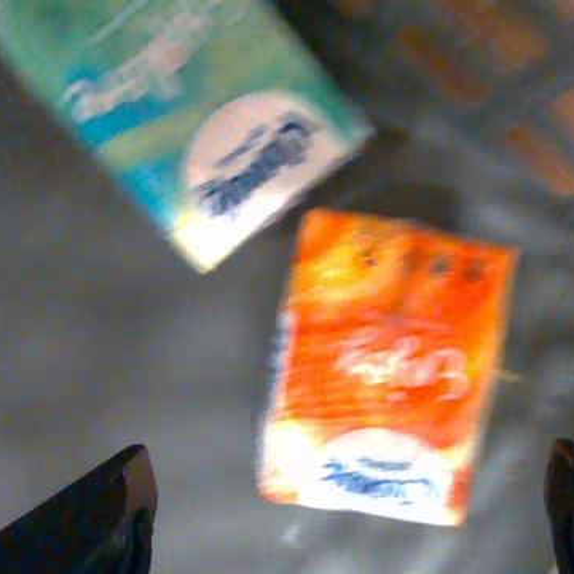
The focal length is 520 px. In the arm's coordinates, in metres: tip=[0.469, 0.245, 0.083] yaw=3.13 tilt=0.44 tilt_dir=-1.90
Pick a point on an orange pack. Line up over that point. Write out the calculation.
Orange pack: at (385, 367)
Where the gripper would land: (330, 419)
Offset right in the picture ≈ 0.013 m
Offset up in the picture ≈ 0.013 m
Picture right, in the arm's axes = (cos(yaw), sin(yaw)) = (cos(3.13), sin(3.13)) = (-1.000, 0.012)
Picture up, in the arm's axes = (-sin(yaw), cos(yaw)) = (-0.012, -1.000)
Move = offset right × picture right + offset up × picture up = 0.013 × (-1.000, 0.012) + 0.013 × (-0.012, -1.000) = (-0.013, -0.013) m
New position = tip + move = (0.469, 0.245) + (-0.013, -0.013) = (0.456, 0.232) m
Distance to move = √((-0.013)² + (-0.013)²) = 0.018 m
Lined up to begin with (within 0.02 m)? 0.018 < 0.02, so yes
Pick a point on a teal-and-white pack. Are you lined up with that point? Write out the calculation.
Teal-and-white pack: at (169, 112)
Where the gripper would land: (330, 419)
Offset right in the picture ≈ -0.037 m
Offset up in the picture ≈ 0.070 m
Picture right, in the arm's axes = (cos(yaw), sin(yaw)) = (cos(3.13), sin(3.13)) = (-1.000, 0.012)
Picture up, in the arm's axes = (-sin(yaw), cos(yaw)) = (-0.012, -1.000)
Move = offset right × picture right + offset up × picture up = -0.037 × (-1.000, 0.012) + 0.070 × (-0.012, -1.000) = (0.036, -0.070) m
New position = tip + move = (0.469, 0.245) + (0.036, -0.070) = (0.505, 0.175) m
Distance to move = √(0.036² + (-0.070)²) = 0.079 m
Lined up (within 0.02 m)? 0.079 ≥ 0.02, so no
